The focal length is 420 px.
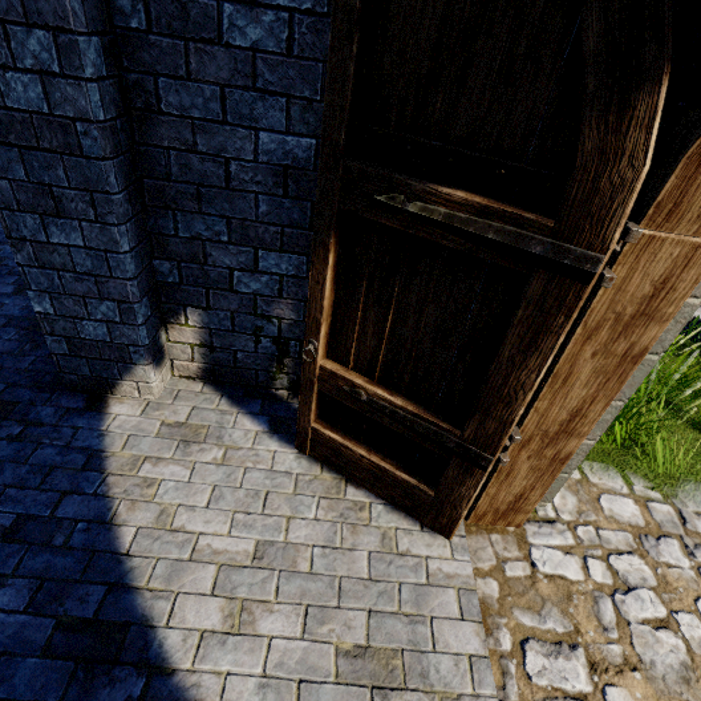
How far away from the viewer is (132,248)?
112 inches

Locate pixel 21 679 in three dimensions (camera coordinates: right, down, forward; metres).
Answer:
(-1.61, 1.61, 1.95)

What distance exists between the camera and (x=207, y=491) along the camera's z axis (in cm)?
293

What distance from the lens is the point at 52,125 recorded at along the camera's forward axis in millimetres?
2377

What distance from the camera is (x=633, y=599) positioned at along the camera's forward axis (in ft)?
9.03

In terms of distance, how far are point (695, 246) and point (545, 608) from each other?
223 centimetres

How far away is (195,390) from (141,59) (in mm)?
2357

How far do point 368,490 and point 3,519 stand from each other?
2359 mm

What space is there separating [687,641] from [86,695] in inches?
136

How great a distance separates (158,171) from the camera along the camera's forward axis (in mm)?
2790

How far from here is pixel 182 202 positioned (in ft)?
9.51

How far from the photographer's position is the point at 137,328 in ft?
10.3

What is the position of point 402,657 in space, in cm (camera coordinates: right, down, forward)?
(29, 171, 226)

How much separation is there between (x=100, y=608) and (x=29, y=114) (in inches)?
107

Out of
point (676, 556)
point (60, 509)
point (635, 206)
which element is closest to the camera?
point (635, 206)

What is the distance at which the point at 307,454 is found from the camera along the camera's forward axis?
3.26 meters

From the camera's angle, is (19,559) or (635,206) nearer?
(635,206)

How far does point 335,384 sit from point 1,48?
7.99 feet

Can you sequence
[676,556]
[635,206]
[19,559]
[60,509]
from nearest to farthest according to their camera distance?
[635,206], [19,559], [60,509], [676,556]

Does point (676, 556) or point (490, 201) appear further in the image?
point (676, 556)

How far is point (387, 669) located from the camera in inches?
86.8

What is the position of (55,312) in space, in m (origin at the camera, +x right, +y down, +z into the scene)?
(-2.15, -0.27, 3.08)

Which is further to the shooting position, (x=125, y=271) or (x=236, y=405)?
(x=236, y=405)
